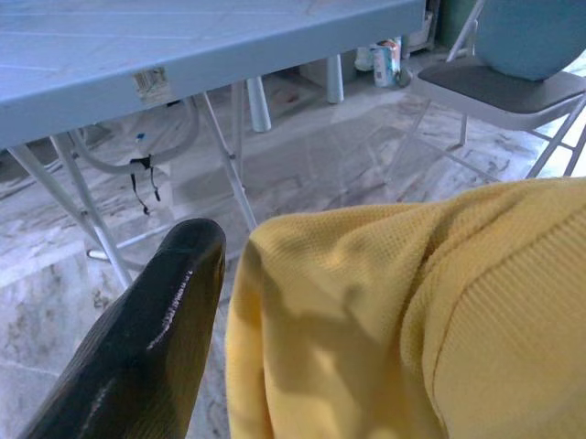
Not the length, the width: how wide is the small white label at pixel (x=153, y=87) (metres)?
0.031 m
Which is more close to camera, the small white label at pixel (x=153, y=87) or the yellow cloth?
the yellow cloth
